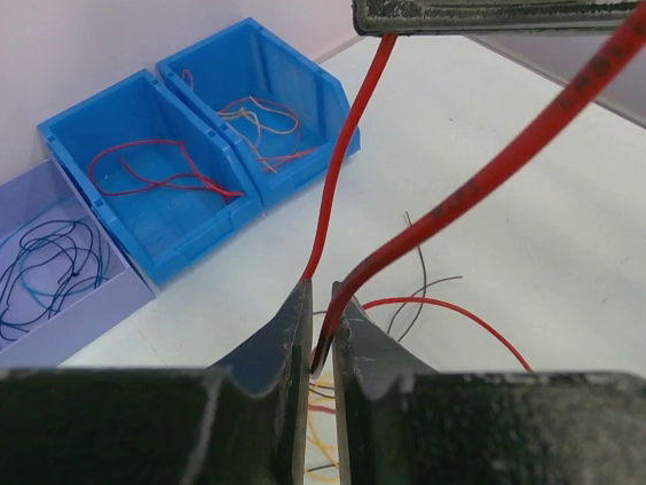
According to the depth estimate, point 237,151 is 50.0 cm from the camera.
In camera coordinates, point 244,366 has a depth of 8.2 cm.
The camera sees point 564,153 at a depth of 59.5 cm.
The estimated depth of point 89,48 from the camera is 52.4 cm.
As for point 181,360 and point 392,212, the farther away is point 392,212.
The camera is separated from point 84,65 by 53.2 cm.
